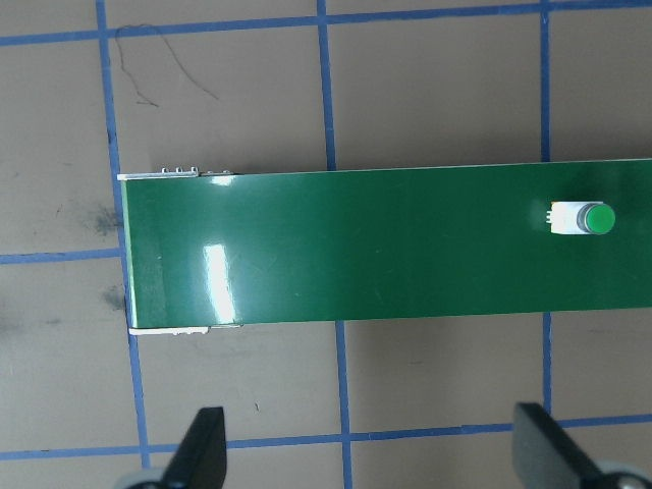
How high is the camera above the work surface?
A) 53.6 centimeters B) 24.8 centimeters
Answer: A) 53.6 centimeters
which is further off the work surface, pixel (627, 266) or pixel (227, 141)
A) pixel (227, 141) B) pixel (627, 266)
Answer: B) pixel (627, 266)
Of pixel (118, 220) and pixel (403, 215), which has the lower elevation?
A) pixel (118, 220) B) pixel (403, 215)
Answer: A) pixel (118, 220)
